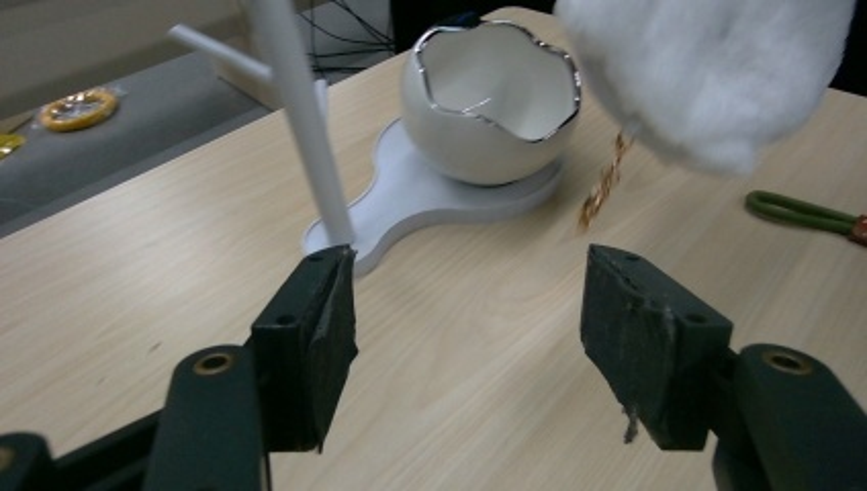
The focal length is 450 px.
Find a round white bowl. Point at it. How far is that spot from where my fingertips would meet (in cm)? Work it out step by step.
Where the fingertips would meet: pixel (471, 275), depth ≈ 11.4 cm
Round white bowl: pixel (491, 82), depth ≈ 36.7 cm
Forward = object depth - fingertip depth = 36.7 - 11.4 = 25.3 cm
Right of the fingertips ≈ 3.9 cm
Down from the fingertips ≈ -14.2 cm
Straight-line distance = √(forward² + right² + down²) = √(25.3² + 3.9² + (-14.2)²) = 29.3 cm
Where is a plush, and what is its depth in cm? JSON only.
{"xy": [708, 72], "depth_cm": 19.5}
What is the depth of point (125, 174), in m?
1.524
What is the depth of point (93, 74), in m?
1.265
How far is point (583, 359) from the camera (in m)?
0.263
